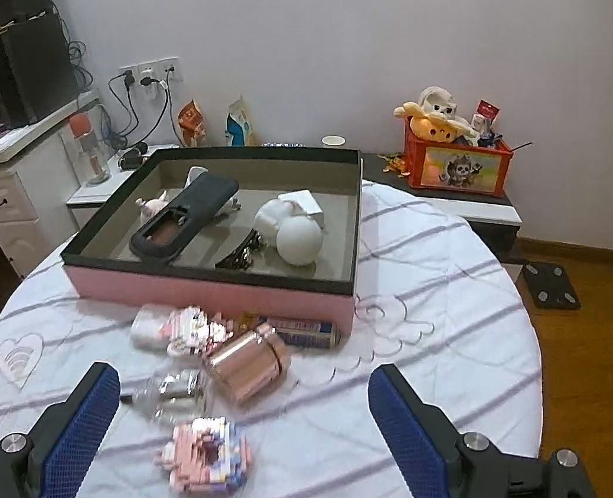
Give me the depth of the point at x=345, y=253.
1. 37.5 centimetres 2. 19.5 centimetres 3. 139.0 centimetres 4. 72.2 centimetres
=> 1.
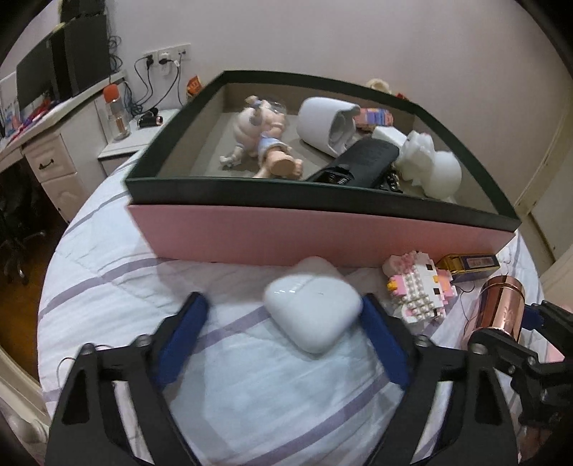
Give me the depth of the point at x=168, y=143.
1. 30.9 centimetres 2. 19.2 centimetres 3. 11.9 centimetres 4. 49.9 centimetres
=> 3.
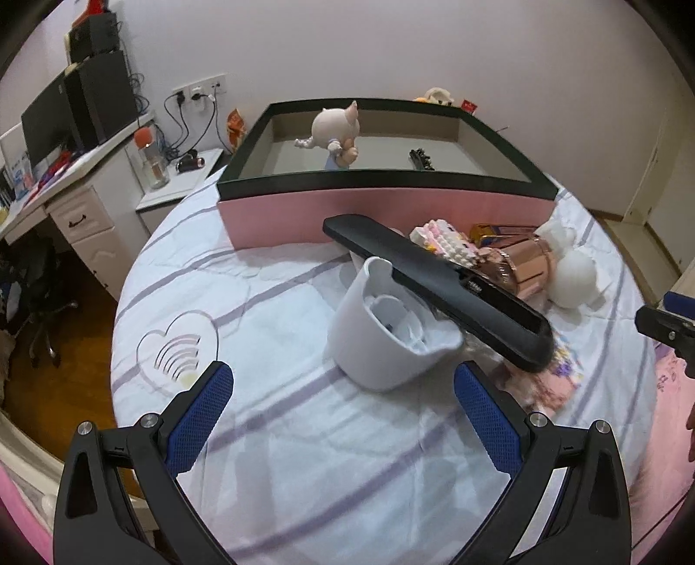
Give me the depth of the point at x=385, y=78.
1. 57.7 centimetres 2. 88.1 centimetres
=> 2.
